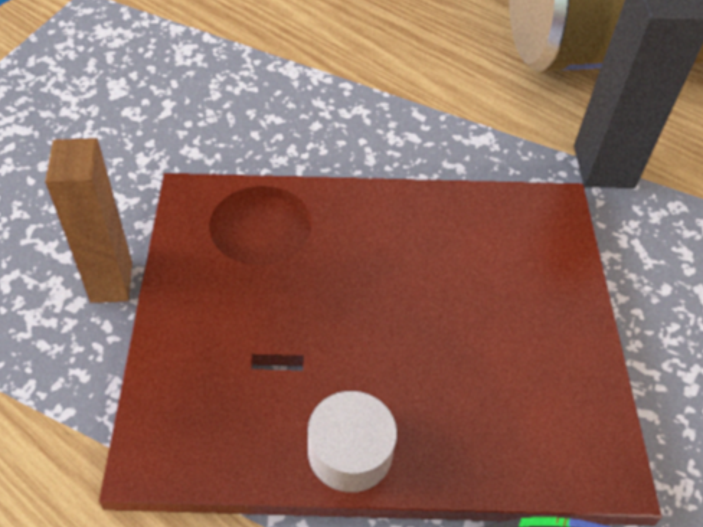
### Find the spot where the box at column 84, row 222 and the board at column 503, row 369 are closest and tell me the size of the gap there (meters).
0.005

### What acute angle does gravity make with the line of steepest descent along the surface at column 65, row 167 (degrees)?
90

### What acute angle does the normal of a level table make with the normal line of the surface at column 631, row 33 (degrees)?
90

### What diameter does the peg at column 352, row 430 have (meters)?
0.028

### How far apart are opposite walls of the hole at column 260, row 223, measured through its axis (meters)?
0.042

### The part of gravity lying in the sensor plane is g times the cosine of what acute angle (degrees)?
53

